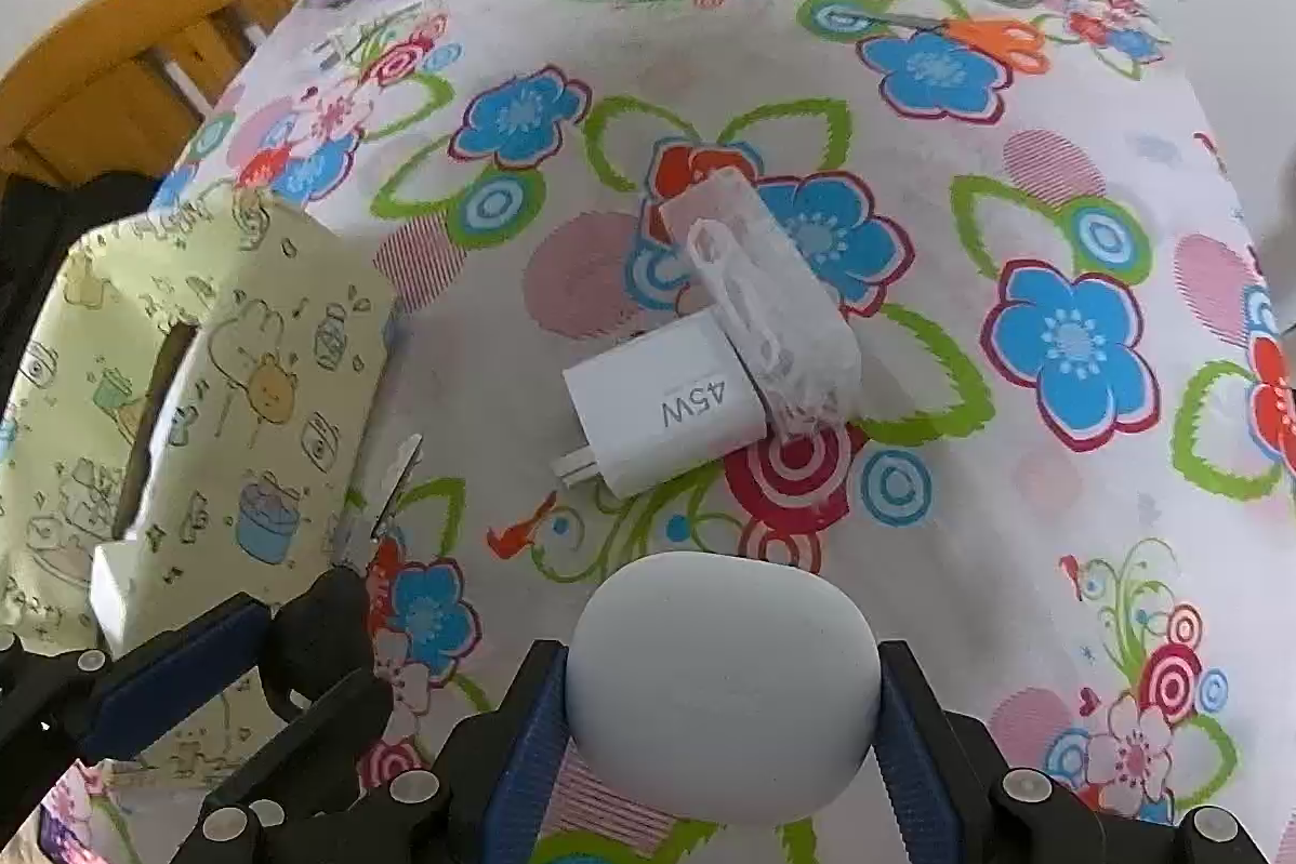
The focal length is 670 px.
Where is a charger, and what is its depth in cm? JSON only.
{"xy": [668, 400], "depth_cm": 21.3}
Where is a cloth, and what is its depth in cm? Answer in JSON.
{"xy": [1058, 493], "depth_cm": 21.9}
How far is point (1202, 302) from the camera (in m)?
0.239
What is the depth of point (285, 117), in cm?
33.0
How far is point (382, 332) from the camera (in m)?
0.243
